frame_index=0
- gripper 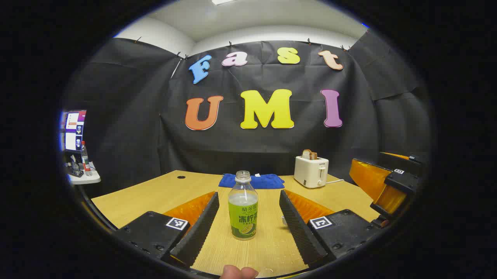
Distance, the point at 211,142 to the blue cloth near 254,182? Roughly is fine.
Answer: about 0.38 metres
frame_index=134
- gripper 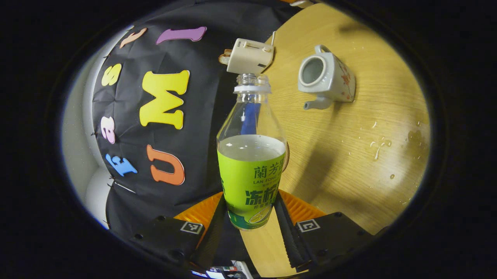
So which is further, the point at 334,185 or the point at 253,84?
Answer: the point at 334,185
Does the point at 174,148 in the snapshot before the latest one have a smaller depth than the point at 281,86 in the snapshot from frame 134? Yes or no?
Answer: no
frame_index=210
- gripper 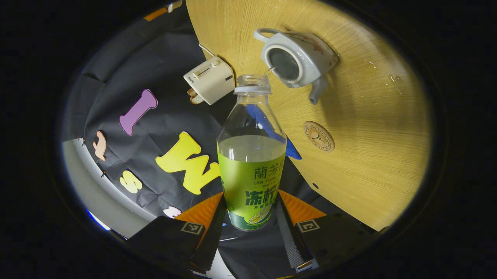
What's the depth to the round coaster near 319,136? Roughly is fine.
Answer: about 0.28 metres
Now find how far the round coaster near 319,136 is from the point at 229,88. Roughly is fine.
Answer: about 0.40 metres
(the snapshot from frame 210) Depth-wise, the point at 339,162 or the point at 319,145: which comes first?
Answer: the point at 339,162
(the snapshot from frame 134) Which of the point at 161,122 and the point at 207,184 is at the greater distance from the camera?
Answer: the point at 207,184
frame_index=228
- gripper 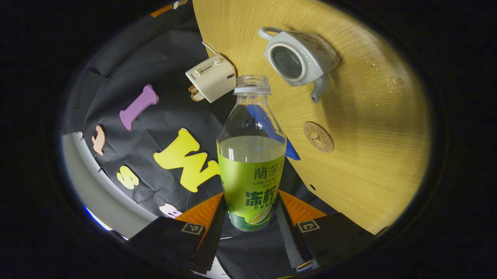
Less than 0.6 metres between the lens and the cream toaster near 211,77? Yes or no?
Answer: yes
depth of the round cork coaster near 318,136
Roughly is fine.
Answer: about 0.28 metres
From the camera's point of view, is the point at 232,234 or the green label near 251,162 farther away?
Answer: the point at 232,234
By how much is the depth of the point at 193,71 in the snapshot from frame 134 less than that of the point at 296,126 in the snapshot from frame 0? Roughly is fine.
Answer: 0.24 metres
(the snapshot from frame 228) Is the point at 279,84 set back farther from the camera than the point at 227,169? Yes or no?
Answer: yes
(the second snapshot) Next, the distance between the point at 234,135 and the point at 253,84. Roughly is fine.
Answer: about 0.05 metres
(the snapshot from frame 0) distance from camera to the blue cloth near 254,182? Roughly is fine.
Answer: about 0.58 metres
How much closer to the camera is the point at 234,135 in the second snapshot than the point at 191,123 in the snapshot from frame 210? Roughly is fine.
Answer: 0.46 metres
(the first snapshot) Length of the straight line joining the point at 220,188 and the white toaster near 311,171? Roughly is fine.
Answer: about 0.42 metres
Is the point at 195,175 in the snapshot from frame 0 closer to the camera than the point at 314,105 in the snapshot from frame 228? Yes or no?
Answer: no
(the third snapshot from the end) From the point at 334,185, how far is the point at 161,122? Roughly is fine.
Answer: about 0.72 metres
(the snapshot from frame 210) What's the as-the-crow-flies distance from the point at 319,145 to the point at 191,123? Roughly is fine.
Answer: about 0.54 metres
